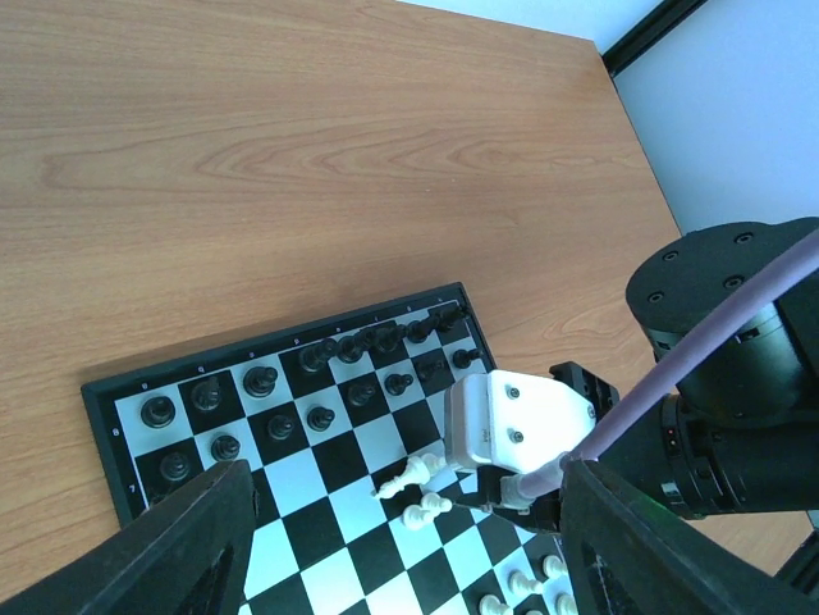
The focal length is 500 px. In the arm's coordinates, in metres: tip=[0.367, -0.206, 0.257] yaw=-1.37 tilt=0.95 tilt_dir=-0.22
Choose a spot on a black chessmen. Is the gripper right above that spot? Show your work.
Black chessmen: at (158, 413)
Going straight down, the gripper lands at: (199, 511)
Error right in the image ≈ -0.033 m
Error up in the image ≈ 0.051 m
Image right, in the arm's axes = (cos(yaw), sin(yaw)) = (cos(-1.37), sin(-1.37)) = (0.199, -0.980)
Image up, in the arm's axes = (-sin(yaw), cos(yaw)) = (0.980, 0.199)
Move = error right · image right + error up · image up = -0.033 · (0.199, -0.980) + 0.051 · (0.980, 0.199) = (0.043, 0.042) m
New position = tip + move = (0.367, -0.206) + (0.043, 0.042) = (0.410, -0.164) m
Length of the move = √(0.043² + 0.042²) = 0.060 m
Lined up (within 0.02 m)? 0.060 ≥ 0.02, so no
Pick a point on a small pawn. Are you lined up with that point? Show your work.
Small pawn: at (416, 518)
Going straight down, the gripper lands at: (199, 511)
Error right in the image ≈ 0.133 m
Error up in the image ≈ -0.002 m
Image right, in the arm's axes = (cos(yaw), sin(yaw)) = (cos(-1.37), sin(-1.37)) = (0.199, -0.980)
Image up, in the arm's axes = (-sin(yaw), cos(yaw)) = (0.980, 0.199)
Move = error right · image right + error up · image up = 0.133 · (0.199, -0.980) + (-0.002) · (0.980, 0.199) = (0.025, -0.131) m
New position = tip + move = (0.367, -0.206) + (0.025, -0.131) = (0.392, -0.337) m
Length of the move = √(0.025² + (-0.131)²) = 0.133 m
Lined up (within 0.02 m)? 0.133 ≥ 0.02, so no
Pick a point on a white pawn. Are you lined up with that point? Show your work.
White pawn: at (521, 586)
Going straight down, the gripper lands at: (199, 511)
Error right in the image ≈ 0.224 m
Error up in the image ≈ -0.047 m
Image right, in the arm's axes = (cos(yaw), sin(yaw)) = (cos(-1.37), sin(-1.37)) = (0.199, -0.980)
Image up, in the arm's axes = (-sin(yaw), cos(yaw)) = (0.980, 0.199)
Move = error right · image right + error up · image up = 0.224 · (0.199, -0.980) + (-0.047) · (0.980, 0.199) = (-0.001, -0.229) m
New position = tip + move = (0.367, -0.206) + (-0.001, -0.229) = (0.366, -0.435) m
Length of the move = √((-0.001)² + (-0.229)²) = 0.229 m
Lined up (within 0.02 m)? 0.229 ≥ 0.02, so no
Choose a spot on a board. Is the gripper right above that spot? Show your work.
Board: at (334, 551)
Going straight down, the gripper lands at: (199, 511)
Error right in the image ≈ 0.079 m
Error up in the image ≈ -0.021 m
Image right, in the arm's axes = (cos(yaw), sin(yaw)) = (cos(-1.37), sin(-1.37)) = (0.199, -0.980)
Image up, in the arm's axes = (-sin(yaw), cos(yaw)) = (0.980, 0.199)
Move = error right · image right + error up · image up = 0.079 · (0.199, -0.980) + (-0.021) · (0.980, 0.199) = (-0.005, -0.082) m
New position = tip + move = (0.367, -0.206) + (-0.005, -0.082) = (0.362, -0.288) m
Length of the move = √((-0.005)² + (-0.082)²) = 0.082 m
Lined up (within 0.02 m)? 0.082 ≥ 0.02, so no
